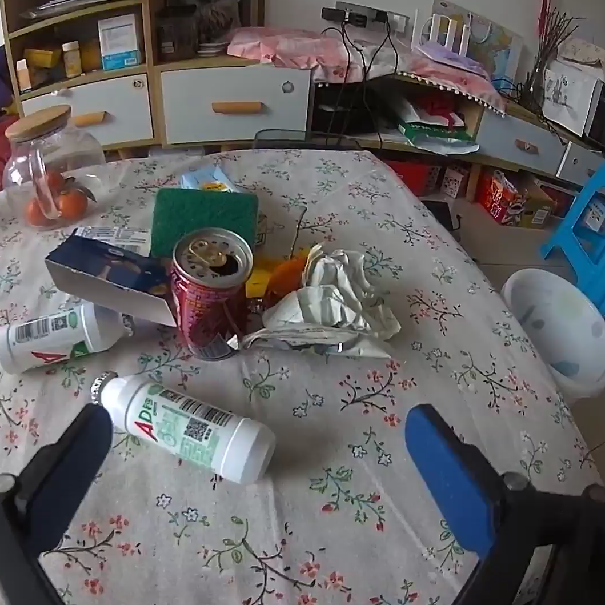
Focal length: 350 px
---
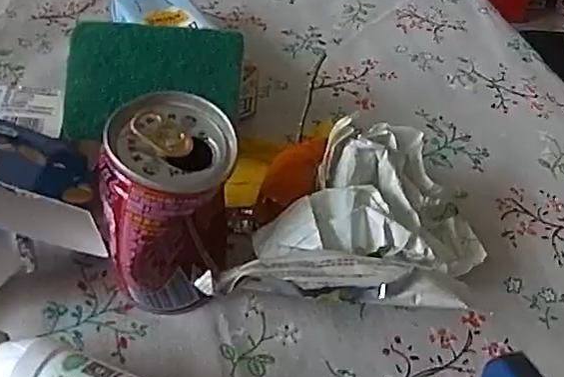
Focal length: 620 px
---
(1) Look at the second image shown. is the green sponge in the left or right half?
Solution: Left
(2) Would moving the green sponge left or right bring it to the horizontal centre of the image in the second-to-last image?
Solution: Right
